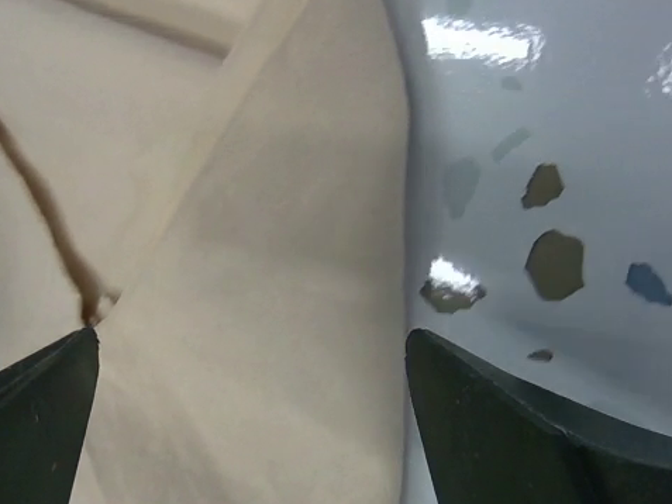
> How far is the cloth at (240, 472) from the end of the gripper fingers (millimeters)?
88 mm.
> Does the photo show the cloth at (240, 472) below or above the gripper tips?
Below.
